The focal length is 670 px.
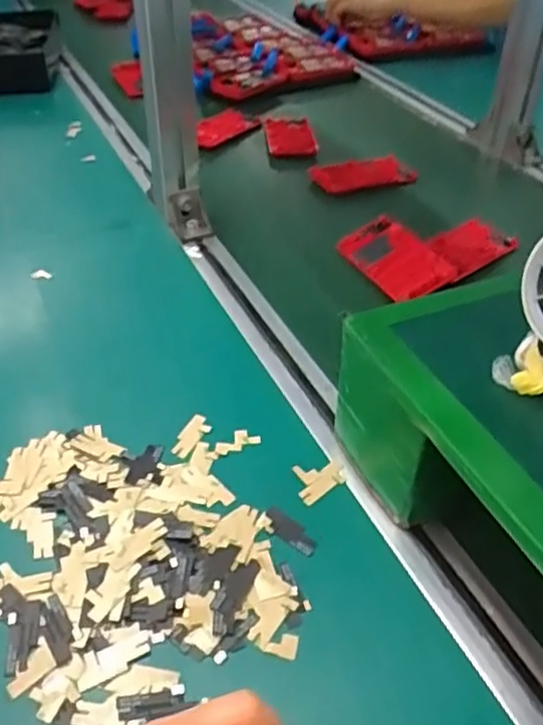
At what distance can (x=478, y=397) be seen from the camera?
0.368 metres

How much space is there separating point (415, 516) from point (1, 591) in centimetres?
25.1

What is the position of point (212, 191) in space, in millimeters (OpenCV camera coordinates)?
(-62, -178, 699)

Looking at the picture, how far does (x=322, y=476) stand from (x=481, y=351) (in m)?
0.136

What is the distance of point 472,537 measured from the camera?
0.413 metres

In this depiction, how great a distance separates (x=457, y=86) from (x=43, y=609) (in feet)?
3.768

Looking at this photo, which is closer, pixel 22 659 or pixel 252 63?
pixel 22 659

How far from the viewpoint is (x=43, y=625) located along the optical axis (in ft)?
1.221

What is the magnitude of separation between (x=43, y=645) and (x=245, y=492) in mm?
151

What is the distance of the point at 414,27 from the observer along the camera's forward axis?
1.139 metres

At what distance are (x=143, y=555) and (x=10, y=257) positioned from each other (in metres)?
0.673

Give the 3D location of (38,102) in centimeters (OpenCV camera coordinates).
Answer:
(-33.0, -36.8, 95.1)

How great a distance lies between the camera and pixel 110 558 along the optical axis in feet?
1.306

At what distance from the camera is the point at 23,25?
3.454ft

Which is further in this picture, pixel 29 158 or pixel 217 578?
pixel 29 158

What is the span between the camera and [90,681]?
0.350m

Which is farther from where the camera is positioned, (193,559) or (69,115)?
(69,115)

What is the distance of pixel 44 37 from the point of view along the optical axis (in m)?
1.067

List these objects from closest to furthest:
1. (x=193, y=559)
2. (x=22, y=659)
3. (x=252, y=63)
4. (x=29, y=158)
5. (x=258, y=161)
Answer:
(x=22, y=659), (x=193, y=559), (x=258, y=161), (x=29, y=158), (x=252, y=63)

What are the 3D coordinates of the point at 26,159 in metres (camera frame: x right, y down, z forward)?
(-0.328, -0.272, 0.899)

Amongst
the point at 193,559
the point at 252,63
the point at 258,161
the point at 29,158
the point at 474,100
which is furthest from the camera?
the point at 474,100

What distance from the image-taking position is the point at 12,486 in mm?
441

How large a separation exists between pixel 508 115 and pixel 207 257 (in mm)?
433
